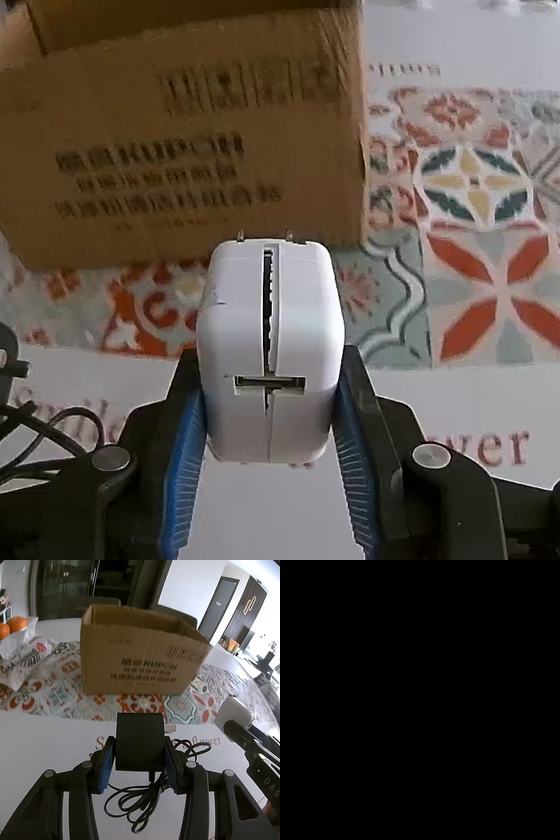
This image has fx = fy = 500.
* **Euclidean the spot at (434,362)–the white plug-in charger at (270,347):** 17.3 centimeters
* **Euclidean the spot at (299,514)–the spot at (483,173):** 26.4 centimeters
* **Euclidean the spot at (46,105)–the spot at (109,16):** 14.3 centimeters
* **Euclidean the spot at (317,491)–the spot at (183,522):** 15.1 centimeters
